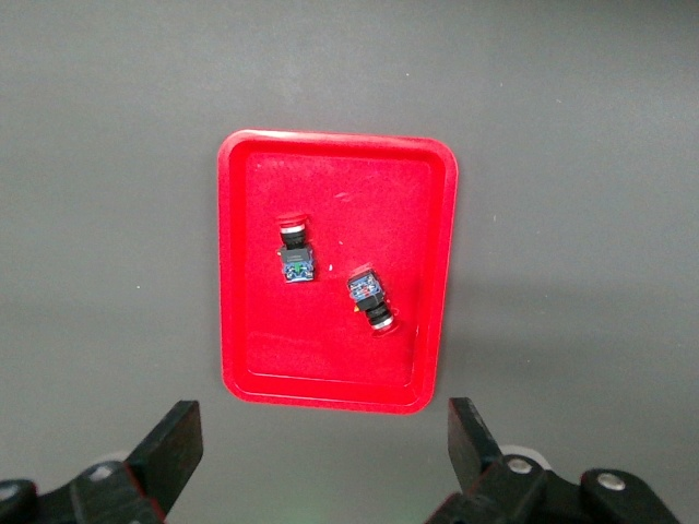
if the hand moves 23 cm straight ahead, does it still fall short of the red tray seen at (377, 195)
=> Yep
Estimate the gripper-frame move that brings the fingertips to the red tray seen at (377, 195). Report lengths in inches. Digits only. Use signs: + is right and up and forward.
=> (+1.5, +4.5, +13.5)
